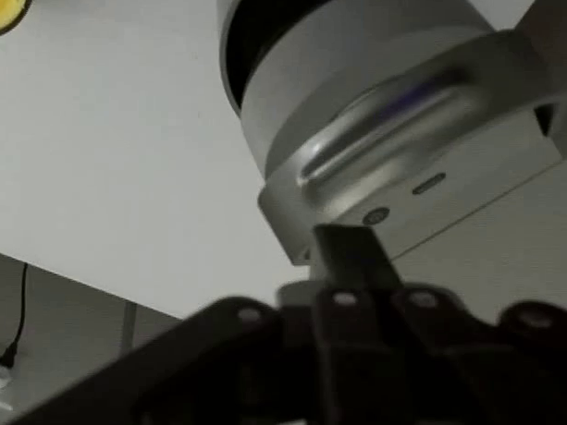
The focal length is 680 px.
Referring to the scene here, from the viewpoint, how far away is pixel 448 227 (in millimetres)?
317

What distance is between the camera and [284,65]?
23.5 cm

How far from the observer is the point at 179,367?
104mm

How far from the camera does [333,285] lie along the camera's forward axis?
13.7cm

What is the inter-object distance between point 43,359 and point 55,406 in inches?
42.07

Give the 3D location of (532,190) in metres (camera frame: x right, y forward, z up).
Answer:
(0.110, 0.312, 0.010)

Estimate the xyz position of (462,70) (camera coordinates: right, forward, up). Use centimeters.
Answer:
(5.3, 20.8, 4.3)

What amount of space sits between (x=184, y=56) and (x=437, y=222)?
0.345 meters

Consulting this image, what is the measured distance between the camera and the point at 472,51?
21.3 centimetres

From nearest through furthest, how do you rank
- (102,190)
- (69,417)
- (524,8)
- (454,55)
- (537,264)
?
(69,417)
(454,55)
(537,264)
(524,8)
(102,190)

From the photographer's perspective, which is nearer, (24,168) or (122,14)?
(122,14)

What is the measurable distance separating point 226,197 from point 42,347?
1.930 feet

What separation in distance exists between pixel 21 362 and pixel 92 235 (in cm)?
49.3

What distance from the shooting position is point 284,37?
0.243 m

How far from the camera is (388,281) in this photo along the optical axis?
14.1cm

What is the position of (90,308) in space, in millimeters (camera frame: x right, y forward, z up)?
(-336, 1160, -166)

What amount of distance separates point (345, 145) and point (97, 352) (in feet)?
3.314

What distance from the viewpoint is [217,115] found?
0.622 meters

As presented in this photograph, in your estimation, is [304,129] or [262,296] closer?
[304,129]

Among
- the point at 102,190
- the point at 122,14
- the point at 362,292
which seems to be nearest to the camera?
the point at 362,292

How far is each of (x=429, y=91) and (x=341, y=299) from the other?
3.81 inches

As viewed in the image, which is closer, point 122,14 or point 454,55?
point 454,55

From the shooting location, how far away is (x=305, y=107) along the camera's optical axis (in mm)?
221
